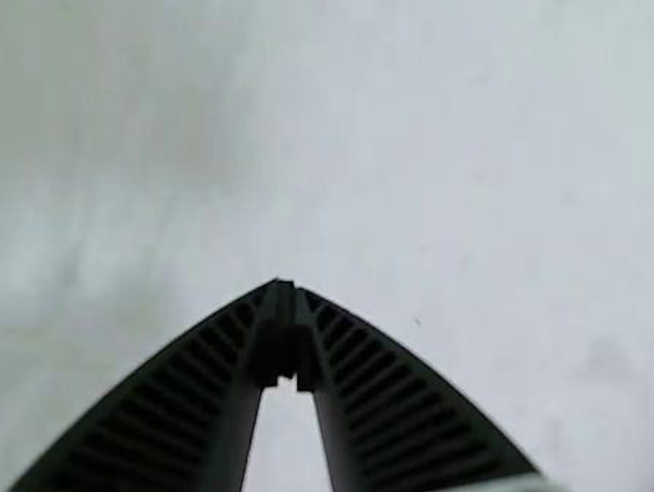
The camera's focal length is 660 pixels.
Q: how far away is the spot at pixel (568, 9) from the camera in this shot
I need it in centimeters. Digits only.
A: 15
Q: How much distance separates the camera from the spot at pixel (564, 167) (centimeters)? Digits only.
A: 16
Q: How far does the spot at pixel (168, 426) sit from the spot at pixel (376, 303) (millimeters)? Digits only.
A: 75
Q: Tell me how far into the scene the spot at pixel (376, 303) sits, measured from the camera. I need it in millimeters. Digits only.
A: 159
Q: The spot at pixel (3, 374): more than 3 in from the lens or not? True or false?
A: True.
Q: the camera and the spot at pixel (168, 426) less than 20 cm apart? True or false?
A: True.
